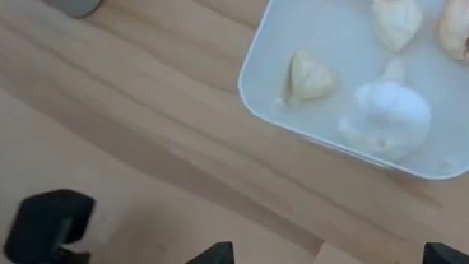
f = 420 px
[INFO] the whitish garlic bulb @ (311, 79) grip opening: 0.03 meters
